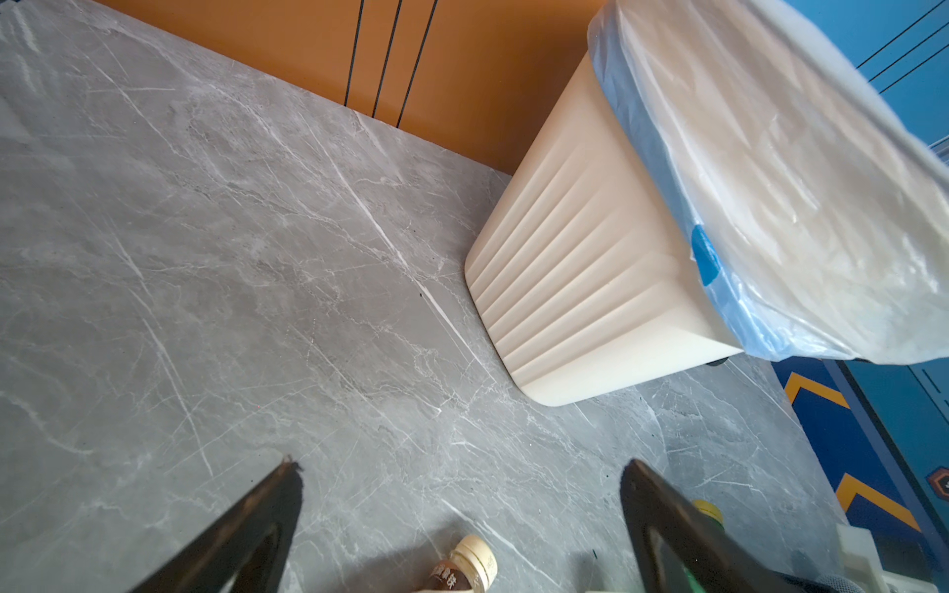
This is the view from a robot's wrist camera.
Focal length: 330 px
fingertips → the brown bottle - 18.7 cm
